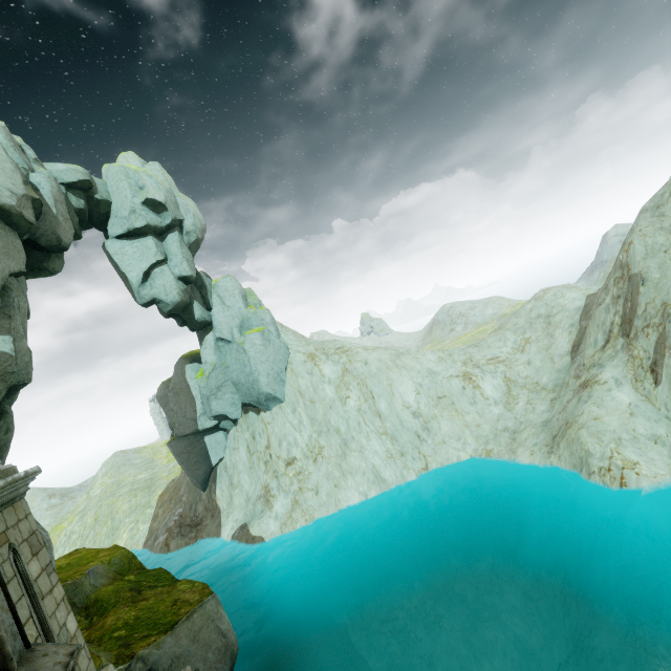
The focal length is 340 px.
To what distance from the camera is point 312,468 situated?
24.5 m

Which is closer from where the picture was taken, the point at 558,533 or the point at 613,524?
the point at 613,524

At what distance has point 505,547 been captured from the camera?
18422mm

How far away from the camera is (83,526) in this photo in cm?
3903

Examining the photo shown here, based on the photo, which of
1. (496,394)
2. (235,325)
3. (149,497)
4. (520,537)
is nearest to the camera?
(520,537)

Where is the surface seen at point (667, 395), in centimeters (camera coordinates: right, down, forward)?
(1470, 267, 1487)

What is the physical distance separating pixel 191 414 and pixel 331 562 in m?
15.7

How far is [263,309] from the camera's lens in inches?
1134

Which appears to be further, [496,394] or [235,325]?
[235,325]

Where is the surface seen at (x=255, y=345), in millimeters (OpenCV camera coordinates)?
(-6328, 786, 26469)

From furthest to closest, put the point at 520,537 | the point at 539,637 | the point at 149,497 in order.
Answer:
the point at 149,497 → the point at 520,537 → the point at 539,637

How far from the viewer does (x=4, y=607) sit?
14.4ft

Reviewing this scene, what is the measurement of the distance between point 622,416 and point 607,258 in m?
36.4

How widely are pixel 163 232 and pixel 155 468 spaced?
35.7 m

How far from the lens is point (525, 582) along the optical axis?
55.5ft

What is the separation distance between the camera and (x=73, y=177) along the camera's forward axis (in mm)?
20484

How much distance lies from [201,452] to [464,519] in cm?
2121

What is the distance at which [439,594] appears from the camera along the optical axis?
18516 millimetres

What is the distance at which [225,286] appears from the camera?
28250 millimetres

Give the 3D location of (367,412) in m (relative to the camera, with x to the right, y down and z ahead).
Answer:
(2.40, 5.77, 25.14)

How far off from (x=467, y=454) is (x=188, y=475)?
23271 millimetres

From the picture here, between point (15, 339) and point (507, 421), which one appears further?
point (507, 421)

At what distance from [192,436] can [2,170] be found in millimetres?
21638
